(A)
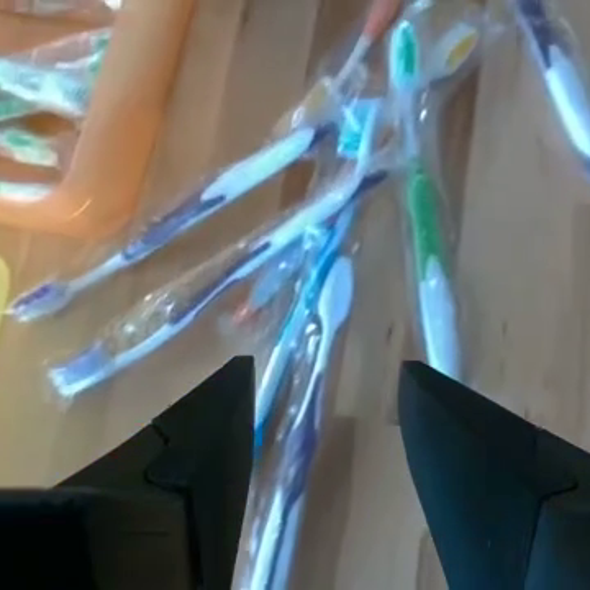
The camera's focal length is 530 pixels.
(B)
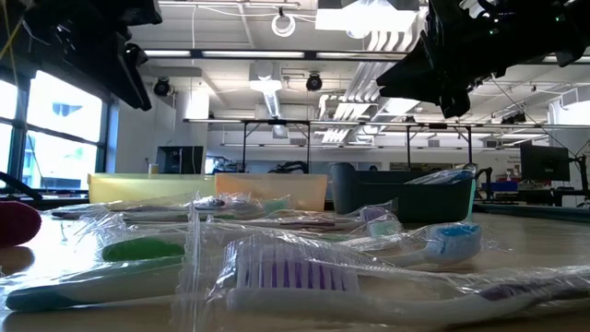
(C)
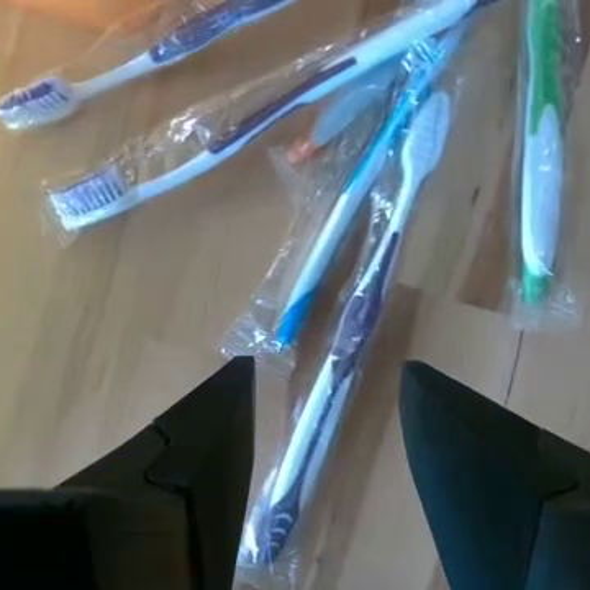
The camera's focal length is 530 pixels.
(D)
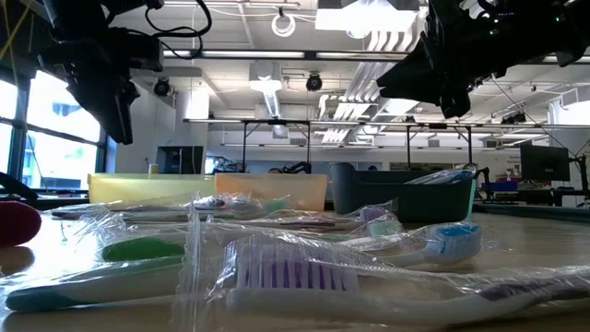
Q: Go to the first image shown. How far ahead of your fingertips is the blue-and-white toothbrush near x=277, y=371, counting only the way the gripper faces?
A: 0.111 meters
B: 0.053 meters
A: A
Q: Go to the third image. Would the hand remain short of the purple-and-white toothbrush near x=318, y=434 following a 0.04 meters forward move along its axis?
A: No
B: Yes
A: B
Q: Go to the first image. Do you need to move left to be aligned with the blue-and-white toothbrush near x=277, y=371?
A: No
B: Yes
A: B
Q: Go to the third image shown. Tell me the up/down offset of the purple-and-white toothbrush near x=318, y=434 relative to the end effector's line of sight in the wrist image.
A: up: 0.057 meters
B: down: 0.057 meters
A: B
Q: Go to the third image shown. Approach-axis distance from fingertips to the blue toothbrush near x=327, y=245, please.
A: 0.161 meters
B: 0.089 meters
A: B
